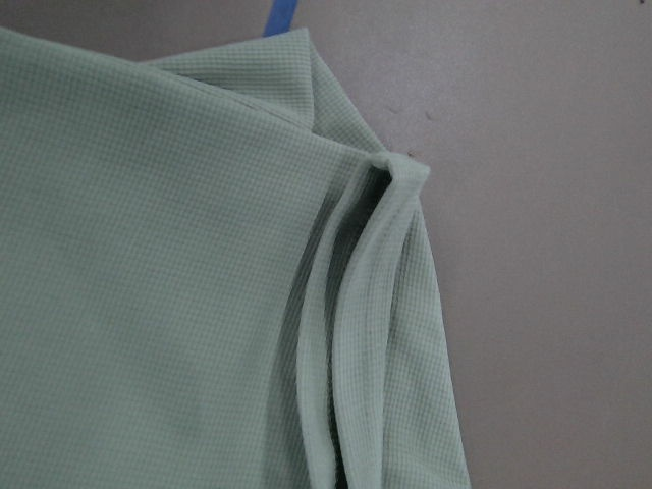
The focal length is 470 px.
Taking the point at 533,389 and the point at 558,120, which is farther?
the point at 558,120

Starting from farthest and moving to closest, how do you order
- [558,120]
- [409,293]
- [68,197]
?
[558,120]
[409,293]
[68,197]

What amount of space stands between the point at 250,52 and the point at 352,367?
0.142 meters

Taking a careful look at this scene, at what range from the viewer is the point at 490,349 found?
0.217 m

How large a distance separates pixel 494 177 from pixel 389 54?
0.254ft

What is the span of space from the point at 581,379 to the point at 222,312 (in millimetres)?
172

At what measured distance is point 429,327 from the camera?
21.0cm

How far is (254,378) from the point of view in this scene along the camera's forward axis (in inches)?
7.38

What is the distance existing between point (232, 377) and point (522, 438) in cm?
13.5

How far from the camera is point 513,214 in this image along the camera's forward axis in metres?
0.230

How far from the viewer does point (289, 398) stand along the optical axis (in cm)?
19.0

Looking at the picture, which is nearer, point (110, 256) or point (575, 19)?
point (110, 256)

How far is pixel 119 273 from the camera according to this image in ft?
0.590

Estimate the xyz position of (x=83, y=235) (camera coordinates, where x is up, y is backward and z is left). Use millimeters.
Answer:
(3, -178, 92)

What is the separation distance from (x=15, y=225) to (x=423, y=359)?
0.559ft

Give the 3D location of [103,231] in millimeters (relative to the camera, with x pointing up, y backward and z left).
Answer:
(4, -180, 86)

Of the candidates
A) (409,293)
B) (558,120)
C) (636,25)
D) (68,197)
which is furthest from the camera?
(636,25)

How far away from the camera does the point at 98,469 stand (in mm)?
170

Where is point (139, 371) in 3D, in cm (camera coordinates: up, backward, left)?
(-4.8, -17.7, 7.1)

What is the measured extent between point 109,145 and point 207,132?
1.49 inches

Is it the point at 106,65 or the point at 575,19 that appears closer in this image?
the point at 106,65

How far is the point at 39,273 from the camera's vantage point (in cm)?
17.3

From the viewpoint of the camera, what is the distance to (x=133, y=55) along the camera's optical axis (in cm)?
19.1
